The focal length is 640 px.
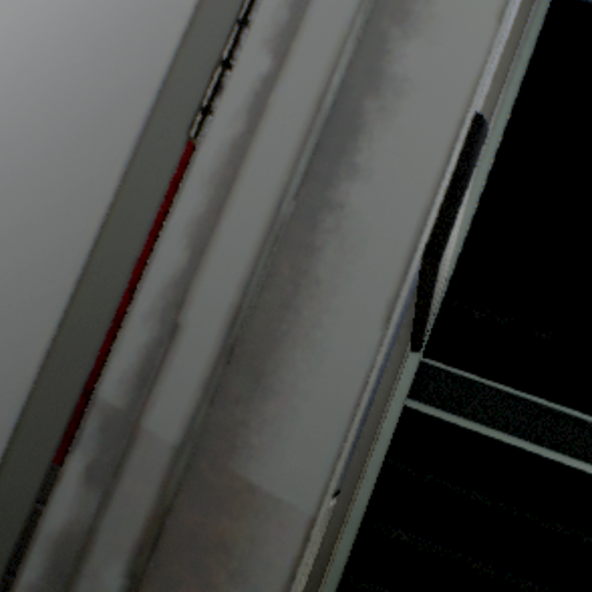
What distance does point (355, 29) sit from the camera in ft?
2.20

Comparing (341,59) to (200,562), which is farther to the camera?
(341,59)

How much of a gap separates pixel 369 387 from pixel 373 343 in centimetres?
5

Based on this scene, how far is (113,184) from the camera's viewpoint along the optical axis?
62 cm

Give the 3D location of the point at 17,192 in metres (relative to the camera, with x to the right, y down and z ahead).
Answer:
(-0.27, -0.10, 0.66)

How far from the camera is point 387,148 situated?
2.15 feet

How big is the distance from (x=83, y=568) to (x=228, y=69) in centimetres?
51

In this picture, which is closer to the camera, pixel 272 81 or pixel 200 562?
pixel 200 562

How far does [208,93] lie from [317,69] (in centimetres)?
12

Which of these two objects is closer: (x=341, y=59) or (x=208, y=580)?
(x=208, y=580)

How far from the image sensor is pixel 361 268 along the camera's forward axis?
0.63 metres

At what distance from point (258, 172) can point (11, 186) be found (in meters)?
0.25

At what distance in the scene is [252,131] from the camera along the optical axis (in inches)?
25.4

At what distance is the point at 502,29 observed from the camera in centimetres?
71

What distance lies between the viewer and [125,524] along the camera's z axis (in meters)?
0.57

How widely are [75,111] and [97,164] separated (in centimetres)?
7

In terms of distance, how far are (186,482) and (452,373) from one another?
3.40 feet

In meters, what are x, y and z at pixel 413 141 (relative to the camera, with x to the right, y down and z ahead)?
(0.12, -0.15, 0.65)

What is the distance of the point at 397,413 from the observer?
150cm

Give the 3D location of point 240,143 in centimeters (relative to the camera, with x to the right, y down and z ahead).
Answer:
(-6, -15, 68)

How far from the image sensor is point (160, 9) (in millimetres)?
667
